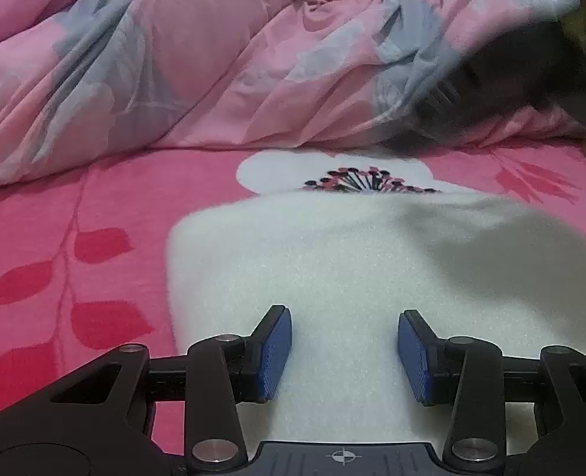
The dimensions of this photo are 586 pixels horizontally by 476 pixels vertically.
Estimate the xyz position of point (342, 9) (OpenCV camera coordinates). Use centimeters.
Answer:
(5.2, -26.9, 46.8)

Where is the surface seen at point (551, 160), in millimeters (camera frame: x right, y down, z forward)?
(325, -97, 484)

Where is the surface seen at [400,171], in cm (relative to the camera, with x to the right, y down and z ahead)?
(10.6, -6.6, 42.2)

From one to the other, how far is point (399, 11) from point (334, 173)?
232mm

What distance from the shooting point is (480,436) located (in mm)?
63

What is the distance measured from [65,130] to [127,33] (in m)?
0.104

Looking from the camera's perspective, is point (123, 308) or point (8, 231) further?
point (8, 231)

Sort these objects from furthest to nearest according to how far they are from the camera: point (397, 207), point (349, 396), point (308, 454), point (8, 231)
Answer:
point (8, 231)
point (397, 207)
point (349, 396)
point (308, 454)

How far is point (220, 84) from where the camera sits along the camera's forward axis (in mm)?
437

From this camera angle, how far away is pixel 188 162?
419mm

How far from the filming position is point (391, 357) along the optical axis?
141 mm

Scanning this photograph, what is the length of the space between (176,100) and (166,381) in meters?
0.379

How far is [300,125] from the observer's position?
1.419 feet

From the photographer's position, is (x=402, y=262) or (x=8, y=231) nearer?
(x=402, y=262)

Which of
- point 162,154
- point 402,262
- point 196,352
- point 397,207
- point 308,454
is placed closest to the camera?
point 308,454

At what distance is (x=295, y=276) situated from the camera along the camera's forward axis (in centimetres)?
18.2

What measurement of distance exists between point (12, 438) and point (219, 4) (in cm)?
44.0

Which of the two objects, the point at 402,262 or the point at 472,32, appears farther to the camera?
the point at 472,32

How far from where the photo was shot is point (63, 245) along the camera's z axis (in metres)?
0.294

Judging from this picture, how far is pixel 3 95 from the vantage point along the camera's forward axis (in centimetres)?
34.1

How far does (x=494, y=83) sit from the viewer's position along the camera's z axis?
0.151 m

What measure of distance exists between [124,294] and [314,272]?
5.22 inches

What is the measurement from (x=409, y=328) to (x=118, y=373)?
85mm
